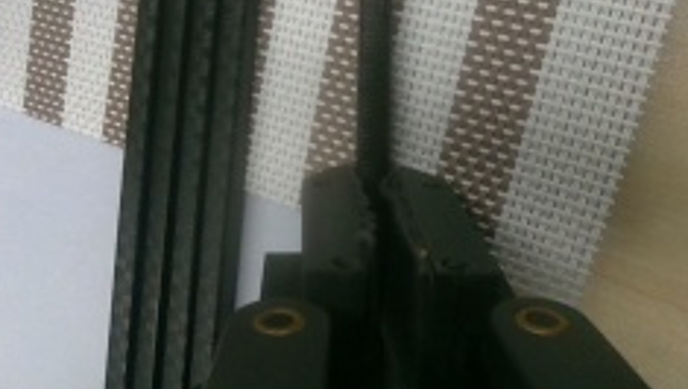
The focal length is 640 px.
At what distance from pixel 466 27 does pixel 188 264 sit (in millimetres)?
66

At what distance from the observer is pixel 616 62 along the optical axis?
0.09 m

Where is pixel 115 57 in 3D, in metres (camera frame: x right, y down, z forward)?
(-0.046, -0.028, 0.124)

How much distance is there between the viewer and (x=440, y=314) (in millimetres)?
74

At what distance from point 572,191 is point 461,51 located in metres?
0.03

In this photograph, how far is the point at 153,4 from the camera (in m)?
0.11

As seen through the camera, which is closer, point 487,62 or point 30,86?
point 487,62

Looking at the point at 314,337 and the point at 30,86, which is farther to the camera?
the point at 30,86

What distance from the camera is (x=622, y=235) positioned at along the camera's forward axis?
0.11 metres

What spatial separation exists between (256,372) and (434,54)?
61mm

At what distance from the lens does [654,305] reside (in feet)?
0.38

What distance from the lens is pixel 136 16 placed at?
0.396 ft

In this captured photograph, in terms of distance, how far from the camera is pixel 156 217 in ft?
0.40

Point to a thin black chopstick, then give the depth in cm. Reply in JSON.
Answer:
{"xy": [373, 27], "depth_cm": 10.2}

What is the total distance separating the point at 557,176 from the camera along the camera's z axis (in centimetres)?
9.8

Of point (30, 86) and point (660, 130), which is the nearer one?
point (660, 130)

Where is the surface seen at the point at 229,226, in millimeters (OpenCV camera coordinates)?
(-21, 6, 118)
